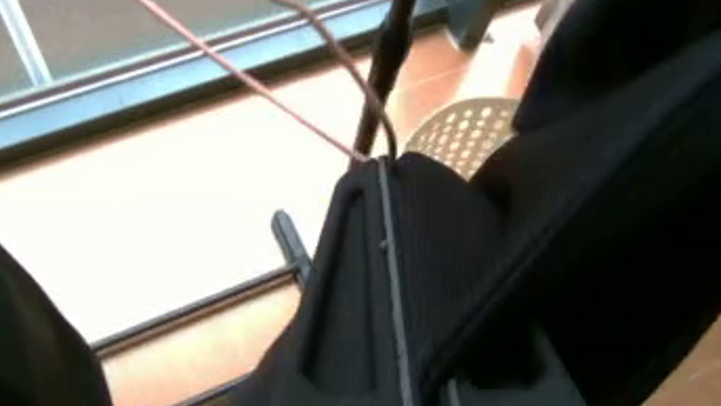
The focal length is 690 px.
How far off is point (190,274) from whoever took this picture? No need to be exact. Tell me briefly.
Depth: 1.4 m.
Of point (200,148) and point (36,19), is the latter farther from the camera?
No
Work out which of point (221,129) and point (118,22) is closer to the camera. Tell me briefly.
Should be point (118,22).
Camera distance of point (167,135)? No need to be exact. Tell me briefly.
Approximately 1.5 m.
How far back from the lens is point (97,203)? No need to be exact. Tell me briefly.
The depth is 1.4 m.
